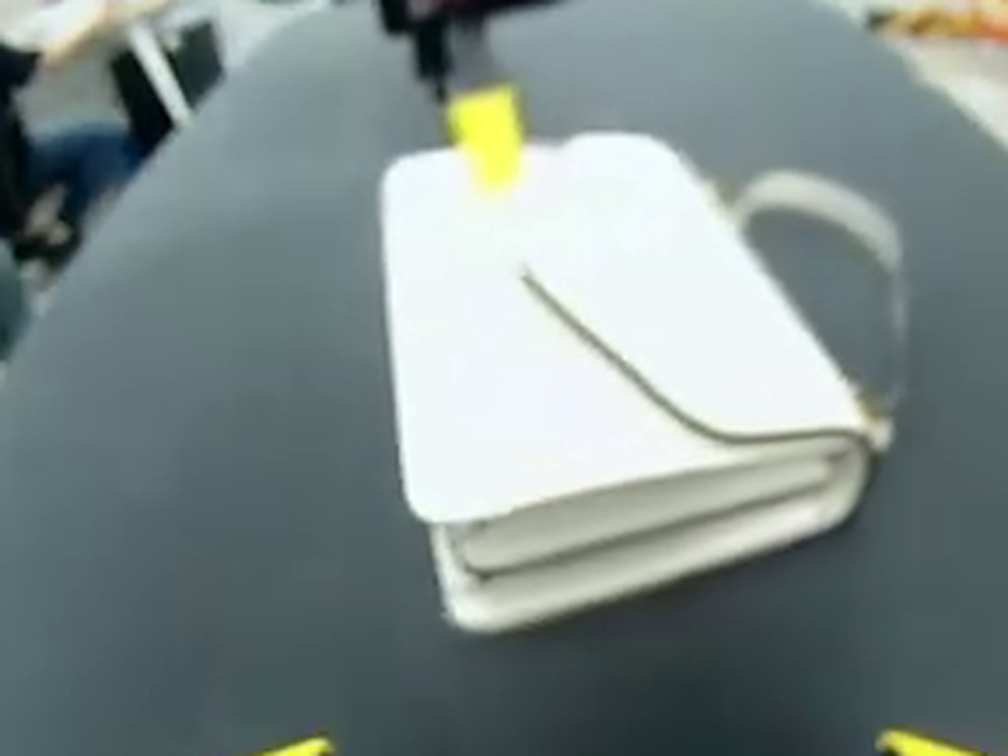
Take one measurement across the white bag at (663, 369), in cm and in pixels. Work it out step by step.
Real span ~ 13.0 cm
Opposite edges: (397, 398), (825, 353)
Span in pixels = sqrt((825 - 397)**2 + (398 - 353)**2) = 430 px
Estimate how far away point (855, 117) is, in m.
0.46
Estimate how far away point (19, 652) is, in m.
0.22
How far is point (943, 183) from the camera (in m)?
0.40
